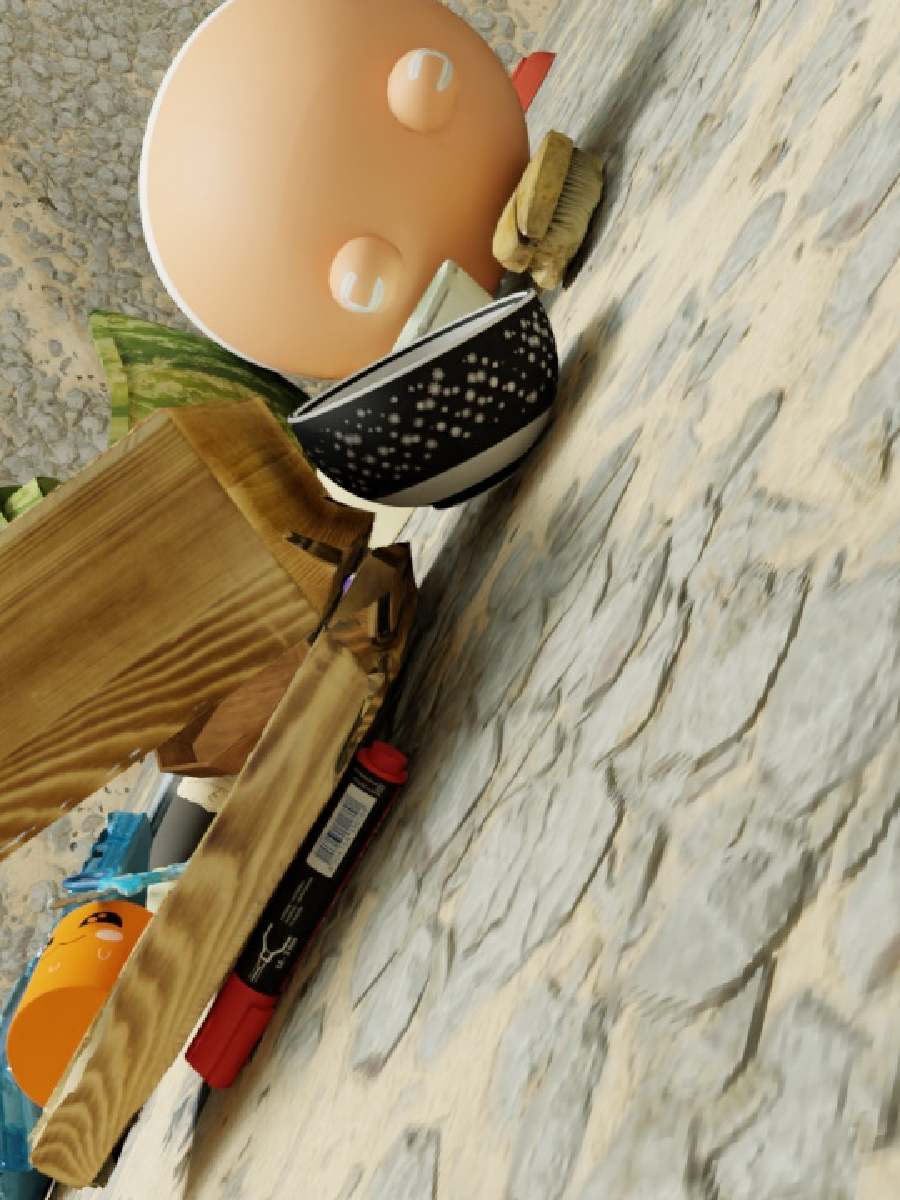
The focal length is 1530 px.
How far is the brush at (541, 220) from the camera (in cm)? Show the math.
Edge pixels: (574, 143), (508, 274)
True size across the line of sight ≈ 8.4 cm
Size in pixels = √((574 - 508)² + (274 - 143)²) = 147 px
Distance = focal length · true size / size in pixels = 1530 · 8.4 / 147 = 87.4 cm
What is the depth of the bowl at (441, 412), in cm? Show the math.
Edge pixels: (306, 458), (552, 329)
True size across the line of sight ≈ 12.1 cm
Size in pixels = √((552 - 306)² + (458 - 329)²) = 278 px
Distance = focal length · true size / size in pixels = 1530 · 12.1 / 278 = 66.6 cm
